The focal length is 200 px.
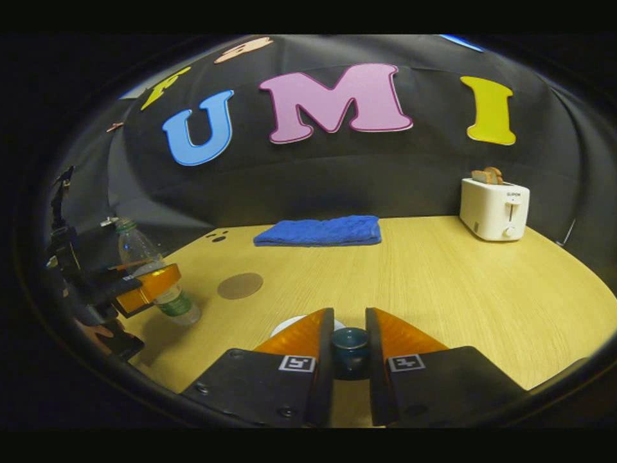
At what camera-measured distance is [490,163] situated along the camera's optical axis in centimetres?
32.7

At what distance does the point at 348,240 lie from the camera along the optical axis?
0.44 meters

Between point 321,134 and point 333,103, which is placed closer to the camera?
point 333,103

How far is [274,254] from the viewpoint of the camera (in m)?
0.47

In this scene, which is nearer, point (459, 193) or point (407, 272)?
point (407, 272)

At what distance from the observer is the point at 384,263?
34.1 centimetres

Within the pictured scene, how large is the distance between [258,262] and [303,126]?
15.66 inches

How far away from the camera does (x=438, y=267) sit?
0.28 metres

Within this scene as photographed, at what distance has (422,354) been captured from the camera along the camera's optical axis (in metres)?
0.06

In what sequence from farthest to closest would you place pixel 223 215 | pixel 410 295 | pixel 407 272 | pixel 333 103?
pixel 223 215 → pixel 333 103 → pixel 407 272 → pixel 410 295

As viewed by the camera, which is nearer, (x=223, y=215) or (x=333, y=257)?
(x=333, y=257)

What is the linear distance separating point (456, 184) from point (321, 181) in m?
0.39

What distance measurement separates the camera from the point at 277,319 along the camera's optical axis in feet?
0.83

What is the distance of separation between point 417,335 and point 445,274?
0.25m

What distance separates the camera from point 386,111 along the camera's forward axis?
1.151ft

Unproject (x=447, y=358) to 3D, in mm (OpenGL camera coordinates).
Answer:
(55, -61, -47)

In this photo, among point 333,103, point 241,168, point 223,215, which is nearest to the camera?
point 333,103

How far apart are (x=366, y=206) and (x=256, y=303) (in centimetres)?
42.0

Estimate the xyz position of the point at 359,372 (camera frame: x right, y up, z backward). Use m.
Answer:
(0.024, -0.090, -0.078)

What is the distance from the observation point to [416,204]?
498 millimetres

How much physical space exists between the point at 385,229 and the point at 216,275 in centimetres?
45.2

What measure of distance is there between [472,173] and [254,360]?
1.990 ft

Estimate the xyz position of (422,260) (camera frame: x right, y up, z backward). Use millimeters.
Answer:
(213, -59, -319)
